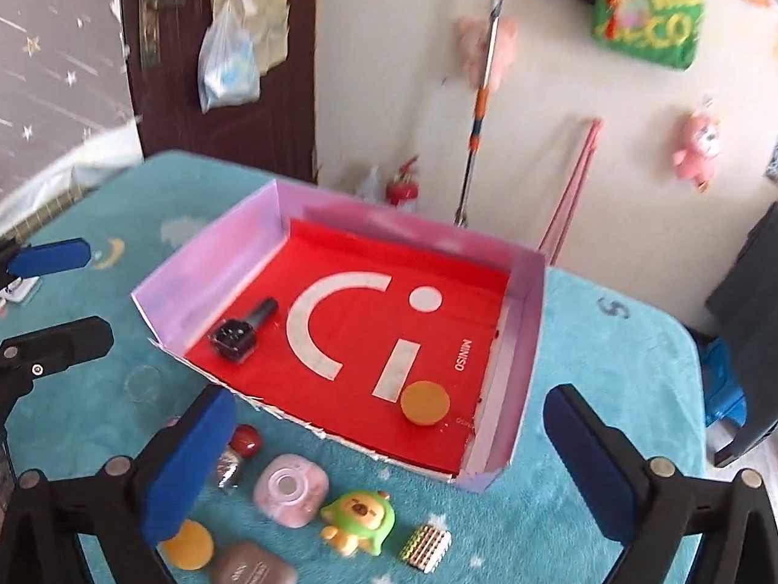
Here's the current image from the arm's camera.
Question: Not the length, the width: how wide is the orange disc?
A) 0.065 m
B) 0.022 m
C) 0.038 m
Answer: C

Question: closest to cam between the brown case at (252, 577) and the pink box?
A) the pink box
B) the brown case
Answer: B

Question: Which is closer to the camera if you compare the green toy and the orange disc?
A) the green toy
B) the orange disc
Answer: A

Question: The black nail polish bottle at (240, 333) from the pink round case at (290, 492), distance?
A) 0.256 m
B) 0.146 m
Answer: B

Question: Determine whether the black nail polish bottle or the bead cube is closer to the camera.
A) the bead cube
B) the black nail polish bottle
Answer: A

